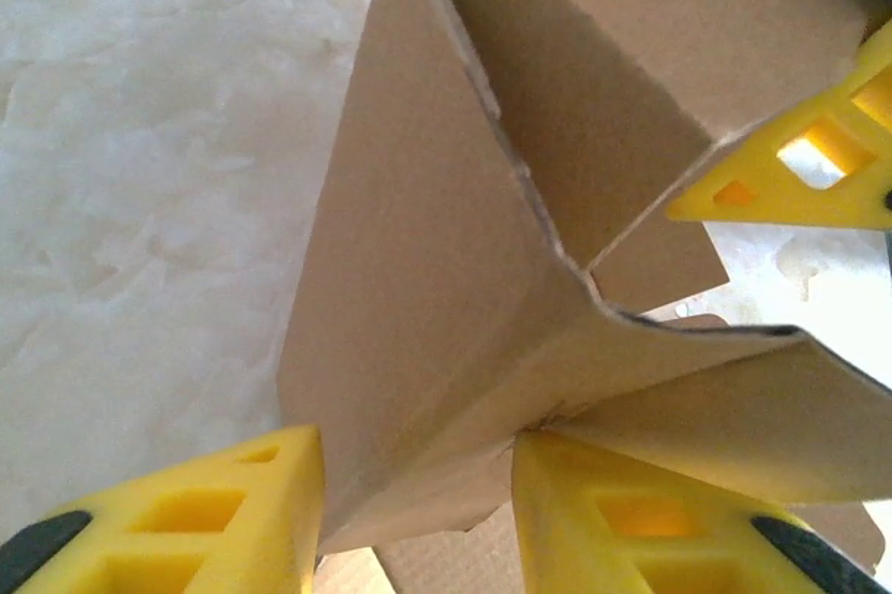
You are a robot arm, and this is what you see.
I'm aiming for the brown cardboard box at (639, 27): left or right from here?
Right.
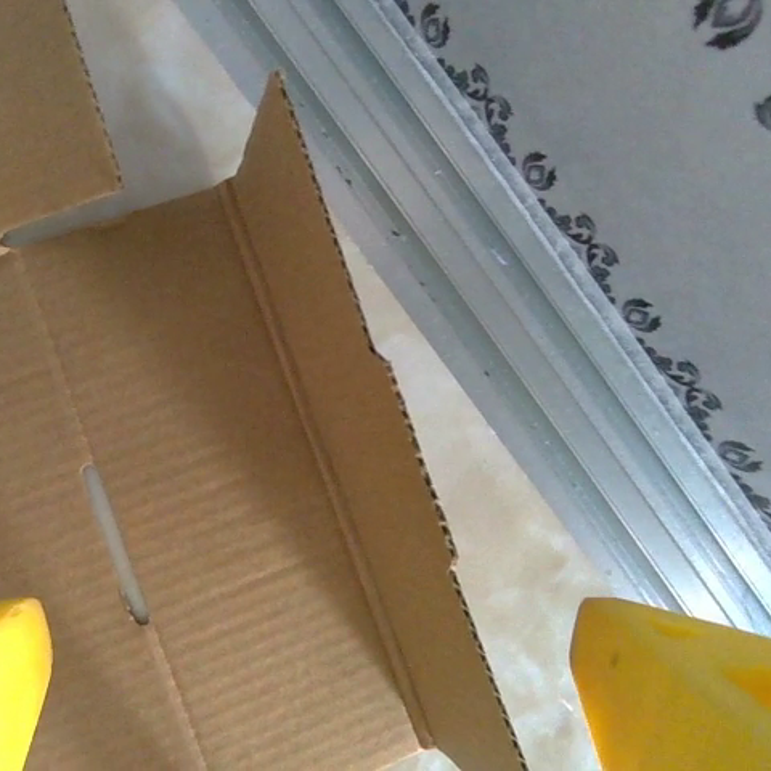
I'm aiming for the brown cardboard box at (177, 346): left or right from here?
Left.
